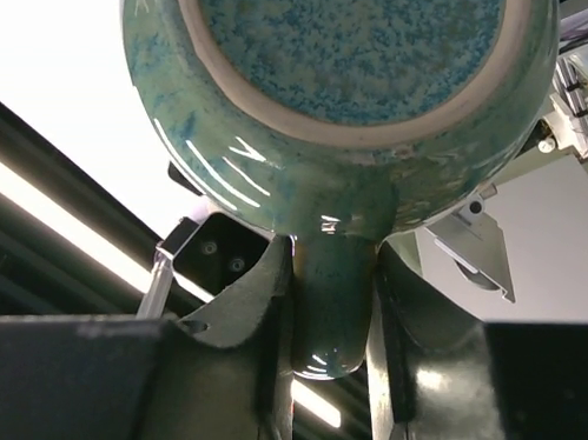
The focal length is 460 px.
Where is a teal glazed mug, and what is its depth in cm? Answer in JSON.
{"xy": [341, 50], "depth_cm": 8.7}
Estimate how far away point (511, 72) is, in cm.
8.8
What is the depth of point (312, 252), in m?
0.10
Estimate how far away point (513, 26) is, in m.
0.09
